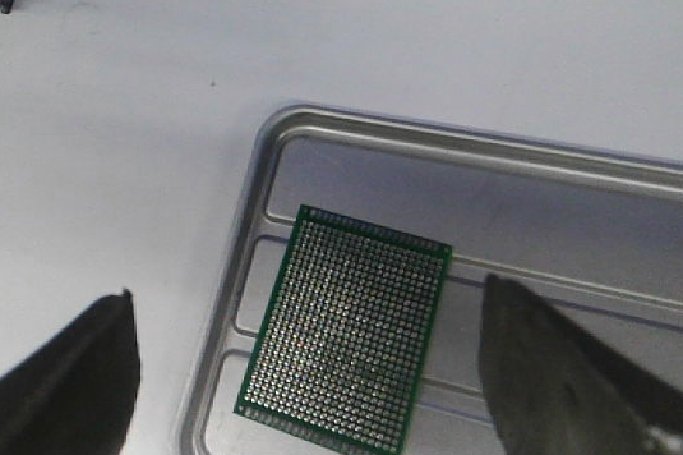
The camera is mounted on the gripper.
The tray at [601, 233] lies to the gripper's right.
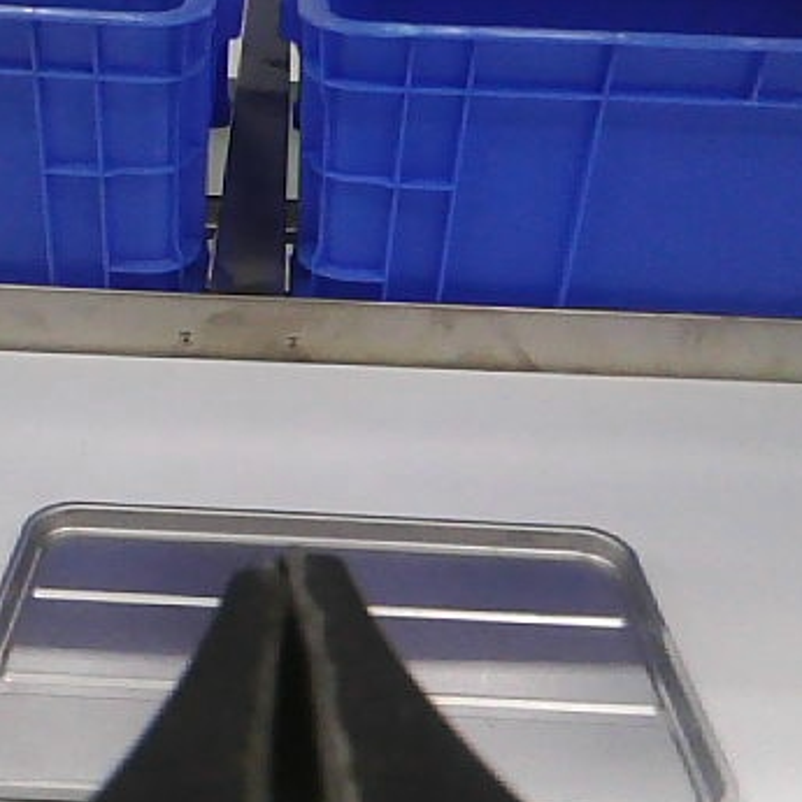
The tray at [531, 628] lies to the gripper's right.
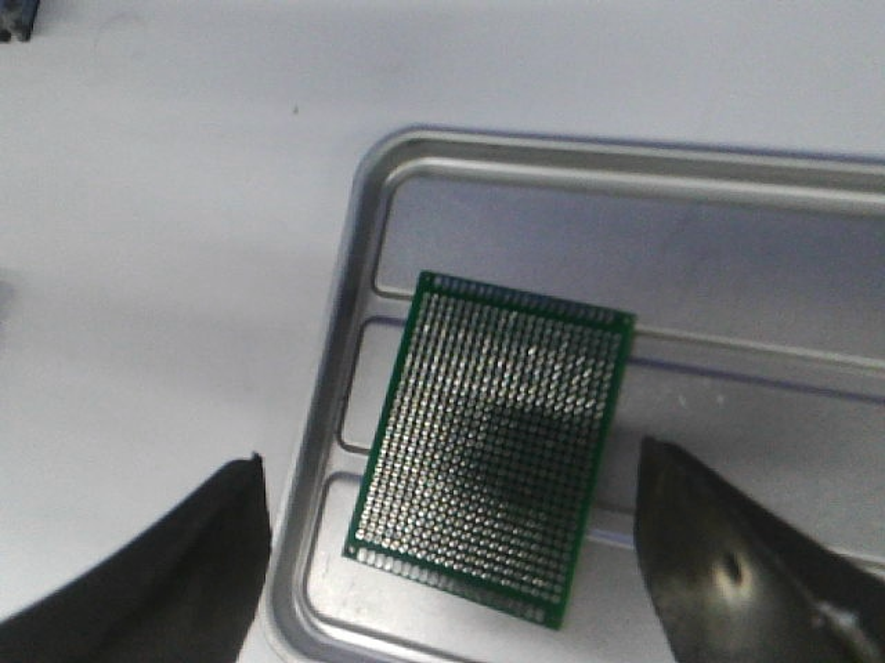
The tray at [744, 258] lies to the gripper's right.
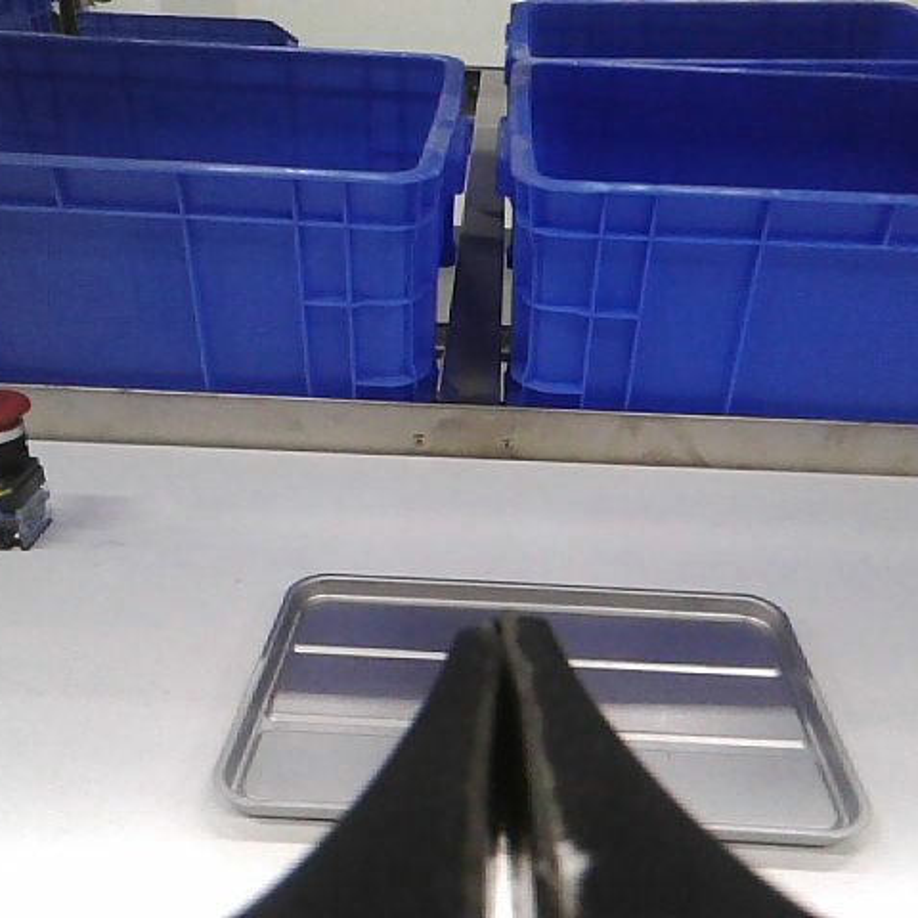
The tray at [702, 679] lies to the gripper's right.
